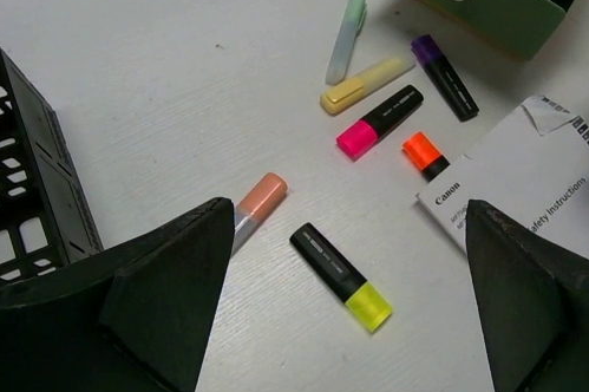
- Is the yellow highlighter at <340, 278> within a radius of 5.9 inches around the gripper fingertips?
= No
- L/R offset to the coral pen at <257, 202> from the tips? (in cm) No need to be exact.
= left by 9
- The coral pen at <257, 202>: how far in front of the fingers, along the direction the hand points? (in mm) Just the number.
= 141
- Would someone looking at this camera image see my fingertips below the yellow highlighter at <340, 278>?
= No
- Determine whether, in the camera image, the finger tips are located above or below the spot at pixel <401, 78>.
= Below
